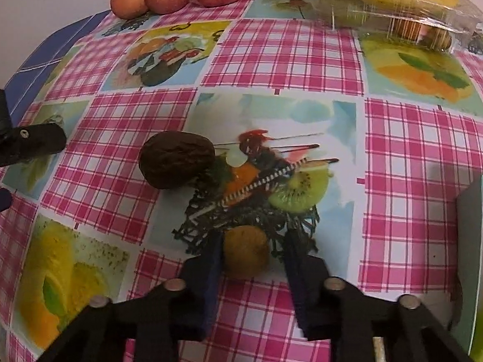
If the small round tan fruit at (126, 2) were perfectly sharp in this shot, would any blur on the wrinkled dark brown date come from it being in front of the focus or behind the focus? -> in front of the focus
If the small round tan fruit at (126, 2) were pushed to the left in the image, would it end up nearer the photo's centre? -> no
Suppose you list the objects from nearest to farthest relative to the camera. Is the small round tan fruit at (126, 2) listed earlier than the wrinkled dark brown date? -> no
